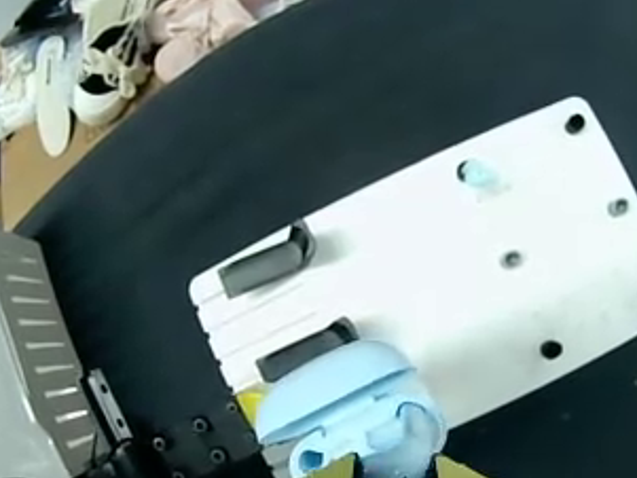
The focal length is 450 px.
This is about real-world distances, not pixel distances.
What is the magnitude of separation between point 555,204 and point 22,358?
382 mm

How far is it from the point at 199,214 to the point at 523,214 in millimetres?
221

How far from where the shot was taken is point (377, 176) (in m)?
0.29

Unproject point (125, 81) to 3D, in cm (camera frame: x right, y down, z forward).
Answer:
(-30.8, -25.0, 62.7)

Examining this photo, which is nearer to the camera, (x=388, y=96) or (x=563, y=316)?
(x=563, y=316)

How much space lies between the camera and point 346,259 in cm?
27.7

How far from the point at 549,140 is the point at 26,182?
840 mm

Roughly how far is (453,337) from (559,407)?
3.36 inches

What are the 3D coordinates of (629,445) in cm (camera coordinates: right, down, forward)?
(20.2, 13.5, 21.9)

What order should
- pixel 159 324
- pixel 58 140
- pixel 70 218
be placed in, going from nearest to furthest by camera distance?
pixel 159 324, pixel 70 218, pixel 58 140

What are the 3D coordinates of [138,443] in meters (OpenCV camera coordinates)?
(-0.069, 0.072, 0.143)

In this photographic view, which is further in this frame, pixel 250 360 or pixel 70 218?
pixel 70 218

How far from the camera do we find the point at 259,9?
0.55 metres

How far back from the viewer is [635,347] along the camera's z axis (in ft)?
0.74

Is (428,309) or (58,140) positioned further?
(58,140)

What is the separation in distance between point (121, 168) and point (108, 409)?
0.24 metres

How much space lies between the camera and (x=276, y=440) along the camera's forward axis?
120 mm

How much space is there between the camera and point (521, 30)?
273mm

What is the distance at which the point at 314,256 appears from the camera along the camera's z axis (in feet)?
0.93

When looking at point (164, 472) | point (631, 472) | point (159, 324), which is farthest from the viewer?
point (159, 324)

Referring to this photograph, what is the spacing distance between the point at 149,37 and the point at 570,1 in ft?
1.96

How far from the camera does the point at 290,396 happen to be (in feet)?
0.37

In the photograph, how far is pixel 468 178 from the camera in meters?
0.26
